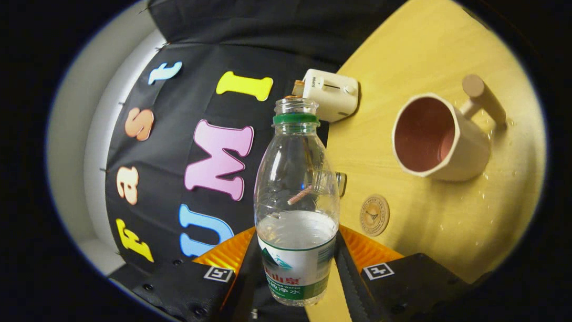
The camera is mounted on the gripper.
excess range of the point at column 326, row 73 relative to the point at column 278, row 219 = 31 centimetres
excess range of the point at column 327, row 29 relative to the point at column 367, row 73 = 21 centimetres
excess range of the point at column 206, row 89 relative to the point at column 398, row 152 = 65 centimetres
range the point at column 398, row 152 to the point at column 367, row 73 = 45 centimetres
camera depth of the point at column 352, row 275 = 7 centimetres
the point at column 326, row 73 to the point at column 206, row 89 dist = 68 centimetres
